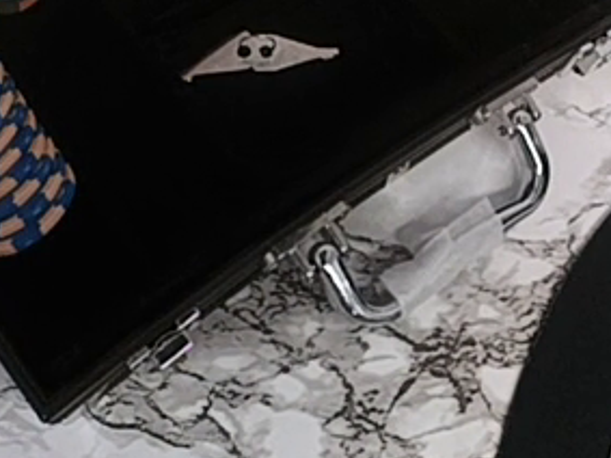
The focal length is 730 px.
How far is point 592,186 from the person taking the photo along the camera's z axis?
11.41 inches

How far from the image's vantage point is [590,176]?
0.956 ft

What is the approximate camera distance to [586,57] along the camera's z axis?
0.295 m

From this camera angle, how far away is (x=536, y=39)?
0.899 ft

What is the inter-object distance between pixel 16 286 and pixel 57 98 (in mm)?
74

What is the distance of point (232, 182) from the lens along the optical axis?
9.59 inches

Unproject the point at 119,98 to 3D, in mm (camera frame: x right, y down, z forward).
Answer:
(-68, -48, 259)

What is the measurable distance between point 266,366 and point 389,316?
0.150 ft

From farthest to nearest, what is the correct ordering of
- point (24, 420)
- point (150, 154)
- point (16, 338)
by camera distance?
1. point (150, 154)
2. point (24, 420)
3. point (16, 338)

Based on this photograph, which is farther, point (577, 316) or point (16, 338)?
point (577, 316)

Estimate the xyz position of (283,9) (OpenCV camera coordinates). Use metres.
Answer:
(-0.011, -0.088, 0.287)

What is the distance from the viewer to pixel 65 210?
0.237 meters

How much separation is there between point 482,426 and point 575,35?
16.0cm

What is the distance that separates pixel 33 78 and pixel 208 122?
7.1 centimetres

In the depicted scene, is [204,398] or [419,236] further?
[419,236]

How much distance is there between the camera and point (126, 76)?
0.259 meters

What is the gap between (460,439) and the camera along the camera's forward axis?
0.246m

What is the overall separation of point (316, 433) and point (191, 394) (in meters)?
0.045

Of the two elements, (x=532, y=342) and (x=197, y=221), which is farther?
(x=532, y=342)

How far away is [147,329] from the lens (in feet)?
0.695

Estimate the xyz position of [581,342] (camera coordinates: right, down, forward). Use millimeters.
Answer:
(105, 42, 262)

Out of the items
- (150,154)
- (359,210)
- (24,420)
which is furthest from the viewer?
(359,210)
